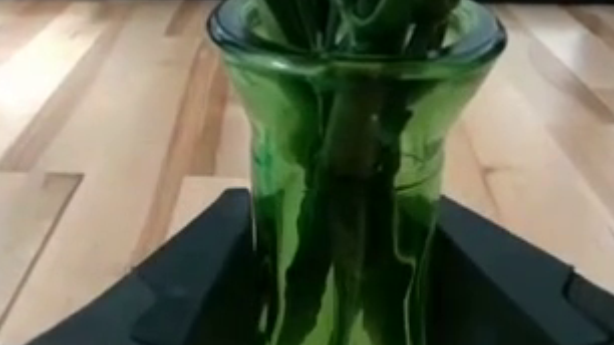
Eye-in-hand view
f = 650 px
In terms of depth, which comes first from the camera: point column 404, row 53 or point column 177, row 179? Answer in a sentence.
=> Comparing point column 404, row 53 and point column 177, row 179, the smaller distance from the camera belongs to point column 404, row 53.
What's the camera's distance to point column 151, row 167? Answer in a sentence.
=> From where the picture was taken, point column 151, row 167 is about 28.8 cm away.
Compute the depth of point column 478, row 343 in camera coordinates. Answer in a sentence.
=> Point column 478, row 343 has a depth from the camera of 8.1 cm.
Compare the depth of point column 474, row 191 and point column 412, row 77. Which is farther? Answer in a sentence.
=> Of point column 474, row 191 and point column 412, row 77, the one sitting further away is point column 474, row 191.
Point column 526, row 195 — depth? Answer in a sentence.
=> From the lens, point column 526, row 195 is about 28.0 cm away.
